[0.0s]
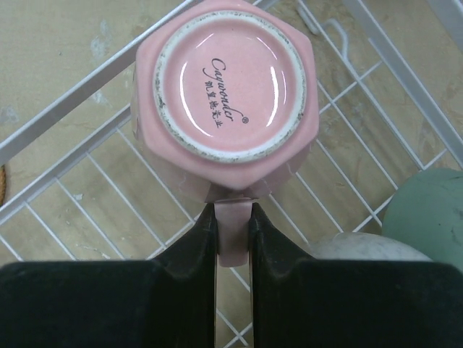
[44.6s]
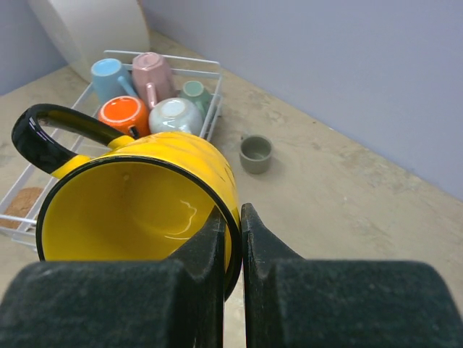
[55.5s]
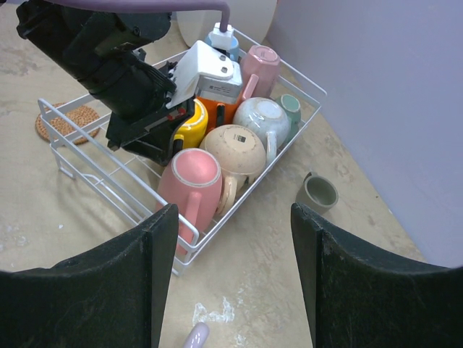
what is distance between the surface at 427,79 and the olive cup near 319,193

~0.288 meters

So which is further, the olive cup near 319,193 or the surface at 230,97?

The olive cup near 319,193

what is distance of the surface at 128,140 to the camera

~0.305 meters

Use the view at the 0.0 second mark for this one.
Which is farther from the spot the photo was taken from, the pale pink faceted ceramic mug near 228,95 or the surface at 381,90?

The surface at 381,90

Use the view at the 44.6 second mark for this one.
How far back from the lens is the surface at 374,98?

~0.543 meters

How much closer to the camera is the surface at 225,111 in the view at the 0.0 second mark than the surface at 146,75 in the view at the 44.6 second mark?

0.446 meters

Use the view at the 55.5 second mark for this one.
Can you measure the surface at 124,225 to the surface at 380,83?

~0.575 meters

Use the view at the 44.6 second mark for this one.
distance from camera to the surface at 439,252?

~0.477 meters

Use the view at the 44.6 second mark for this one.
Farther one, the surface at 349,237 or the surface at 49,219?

The surface at 349,237

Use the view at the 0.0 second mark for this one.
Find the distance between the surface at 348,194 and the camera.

~0.254 meters

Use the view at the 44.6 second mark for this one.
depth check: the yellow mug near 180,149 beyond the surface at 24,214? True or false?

False

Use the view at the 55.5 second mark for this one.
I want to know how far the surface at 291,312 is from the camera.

~0.416 meters

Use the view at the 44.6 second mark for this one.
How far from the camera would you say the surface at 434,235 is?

~0.494 meters

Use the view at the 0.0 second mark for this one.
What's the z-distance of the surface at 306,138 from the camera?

~0.094 meters

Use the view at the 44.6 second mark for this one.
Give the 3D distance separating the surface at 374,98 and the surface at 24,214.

~0.697 meters

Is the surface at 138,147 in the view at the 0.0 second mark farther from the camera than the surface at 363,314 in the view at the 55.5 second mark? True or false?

True

